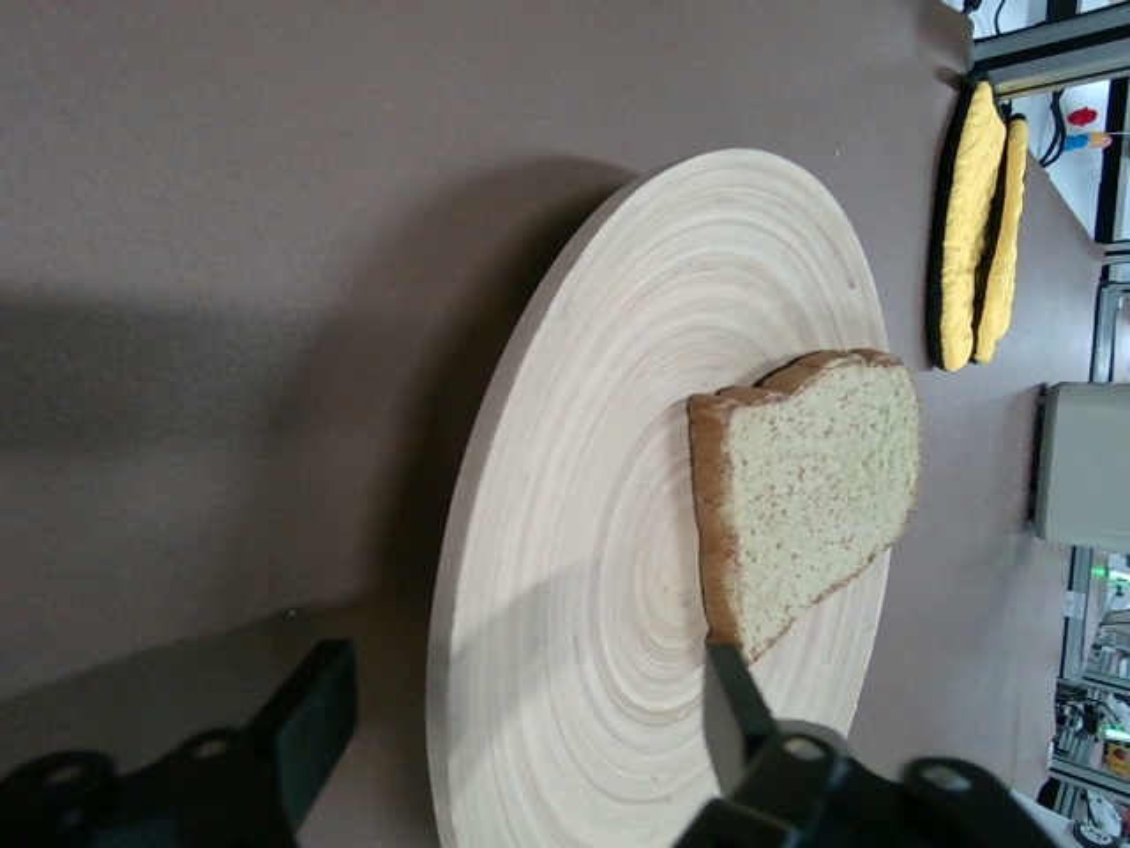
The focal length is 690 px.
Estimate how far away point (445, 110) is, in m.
0.190
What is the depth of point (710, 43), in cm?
28.8
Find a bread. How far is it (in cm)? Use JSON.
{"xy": [806, 460], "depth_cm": 29.5}
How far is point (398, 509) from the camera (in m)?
0.189
